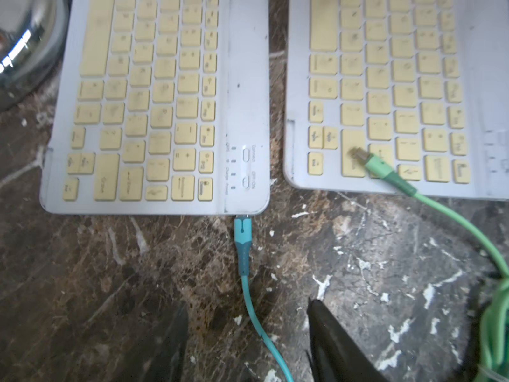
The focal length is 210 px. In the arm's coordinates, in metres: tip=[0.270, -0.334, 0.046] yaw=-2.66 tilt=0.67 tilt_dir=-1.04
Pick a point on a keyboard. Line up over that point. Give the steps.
Keyboard: pixel (159, 142)
Where the gripper would land: (249, 294)
Offset right in the picture ≈ -0.059 m
Offset up in the picture ≈ 0.088 m
Picture right, in the arm's axes = (cos(yaw), sin(yaw)) = (cos(-2.66), sin(-2.66)) = (-0.886, -0.463)
Picture up, in the arm's axes = (-sin(yaw), cos(yaw)) = (0.463, -0.886)
Move = offset right · picture right + offset up · picture up = -0.059 · (-0.886, -0.463) + 0.088 · (0.463, -0.886) = (0.093, -0.051) m
Goal = tip + move = (0.270, -0.334) + (0.093, -0.051) = (0.363, -0.385) m
Length of the move = √(0.093² + (-0.051)²) = 0.106 m
Lined up to begin with (within 0.02 m)? 0.106 ≥ 0.02, so no
